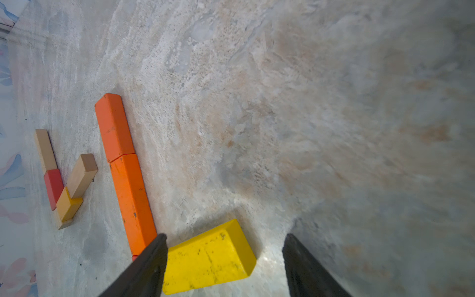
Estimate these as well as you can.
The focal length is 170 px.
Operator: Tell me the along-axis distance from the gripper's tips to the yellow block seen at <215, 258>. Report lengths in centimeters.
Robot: The yellow block seen at <215, 258>: 0.6 centimeters.
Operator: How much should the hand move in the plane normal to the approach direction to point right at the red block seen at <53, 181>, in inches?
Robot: Aligning the claw with the red block seen at <53, 181> in the gripper frame takes 11.5 inches to the left and 3.2 inches down.
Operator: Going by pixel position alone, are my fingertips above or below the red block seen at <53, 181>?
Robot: The fingertips appear below the red block seen at <53, 181> in the shot.
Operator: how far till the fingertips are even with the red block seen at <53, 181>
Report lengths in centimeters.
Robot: It's 16.1 centimeters.
